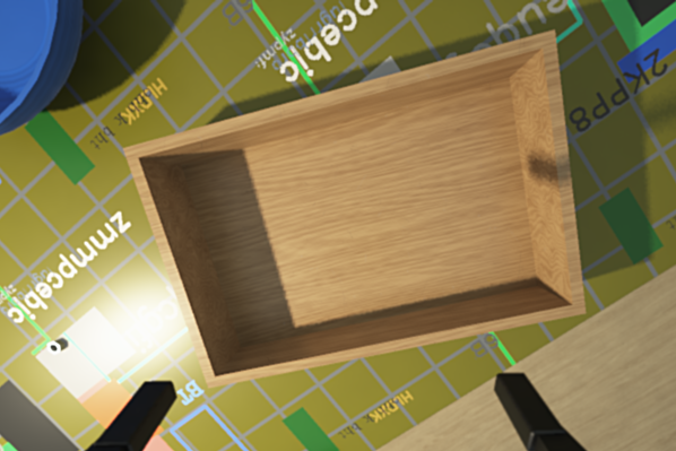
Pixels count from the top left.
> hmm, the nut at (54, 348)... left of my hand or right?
Left.
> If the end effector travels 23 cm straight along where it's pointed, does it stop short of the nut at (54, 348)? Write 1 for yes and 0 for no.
0
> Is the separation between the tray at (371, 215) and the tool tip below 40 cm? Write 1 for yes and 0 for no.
1
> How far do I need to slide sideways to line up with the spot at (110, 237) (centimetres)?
Left: 17.4 cm.
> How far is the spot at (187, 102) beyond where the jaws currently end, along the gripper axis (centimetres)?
16.8 cm.
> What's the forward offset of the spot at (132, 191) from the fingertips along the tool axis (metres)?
0.160 m.
